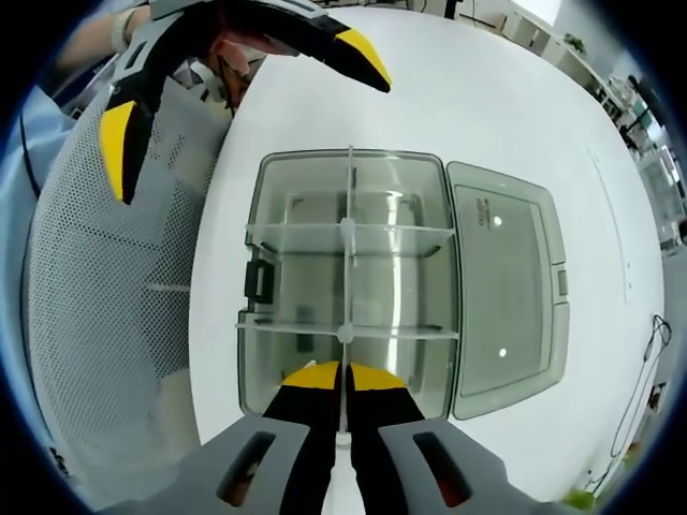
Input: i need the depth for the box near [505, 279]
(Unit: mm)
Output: 126
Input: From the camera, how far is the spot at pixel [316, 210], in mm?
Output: 168
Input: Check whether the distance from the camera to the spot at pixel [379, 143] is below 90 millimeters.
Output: no
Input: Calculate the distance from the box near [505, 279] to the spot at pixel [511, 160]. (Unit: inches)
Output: 5.7
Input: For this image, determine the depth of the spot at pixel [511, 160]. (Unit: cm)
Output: 17.2
